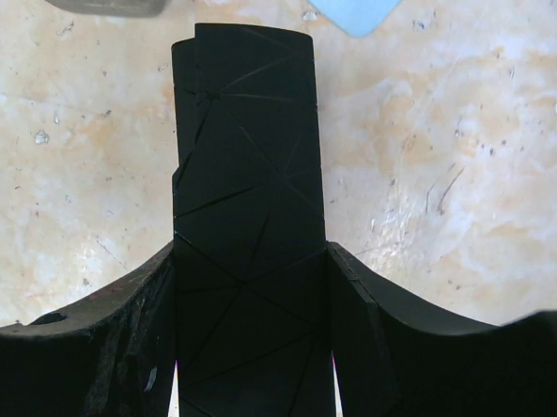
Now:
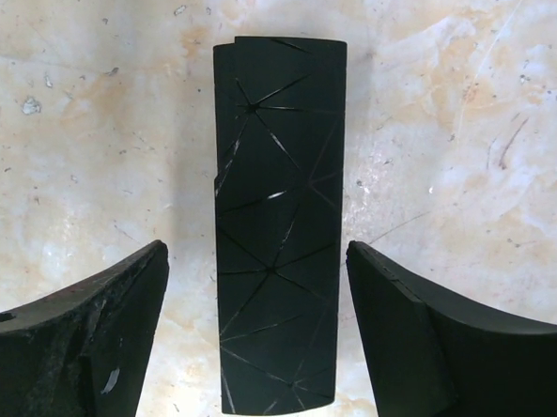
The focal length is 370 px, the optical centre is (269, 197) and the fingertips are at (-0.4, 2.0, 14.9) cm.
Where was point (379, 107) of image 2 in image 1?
[326, 152]
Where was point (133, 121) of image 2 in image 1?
[119, 154]
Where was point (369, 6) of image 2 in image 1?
[318, 68]
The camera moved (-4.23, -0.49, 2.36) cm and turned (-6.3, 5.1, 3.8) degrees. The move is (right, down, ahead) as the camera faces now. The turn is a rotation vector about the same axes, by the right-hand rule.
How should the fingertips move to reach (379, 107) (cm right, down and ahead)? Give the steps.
Same point in image 1: (326, 152)
Lens distortion: small
Without the rotation = (326, 152) rotated by (6.3, -5.1, -3.8) degrees = (289, 108)
Shift in x = 289 - 379 = -90 px
Pixels from centre = 289 - 269 = 20 px
Depth = (focal length * move right - pixels from centre * move ahead) / shift = (370 * (-4.23) - 20 * 2.36) / (-90) = (-1565.1 - 47.2) / (-90) = -1612.3 / (-90) = 17.9 cm
Right of the camera = (x - centre x) * depth / focal length = (379 - 269) * 17.9 / 370 = 5.3 cm
Down from the camera = (y - centre y) * depth / focal length = (107 - 197) * 17.9 / 370 = -4.4 cm
From the fingertips = (right, down, depth) - fingertips = (5.3, -4.4, 17.9) - (-0.4, 2.0, 14.9) = (5.7, -6.4, 3.0) cm
Between the fingers? no
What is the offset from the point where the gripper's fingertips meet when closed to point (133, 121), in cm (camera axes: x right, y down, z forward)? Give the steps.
Same point in image 1: (119, 154)
Lens distortion: small
Without the rotation = (119, 154) rotated by (6.3, -5.1, -3.8) degrees = (72, 121)
Shift in x = 72 - 133 = -61 px
Pixels from centre = 72 - 269 = -197 px
Depth = (focal length * move right - pixels from centre * move ahead) / shift = (370 * (-4.23) - (-197) * 2.36) / (-61) = (-1565.1 - (-464.92)) / (-61) = -1100.18 / (-61) = 18.0 cm
Right of the camera = (x - centre x) * depth / focal length = (133 - 269) * 18.0 / 370 = -6.6 cm
Down from the camera = (y - centre y) * depth / focal length = (121 - 197) * 18.0 / 370 = -3.7 cm
From the fingertips = (right, down, depth) - fingertips = (-6.6, -3.7, 18.0) - (-0.4, 2.0, 14.9) = (-6.2, -5.7, 3.1) cm
Between the fingers? no
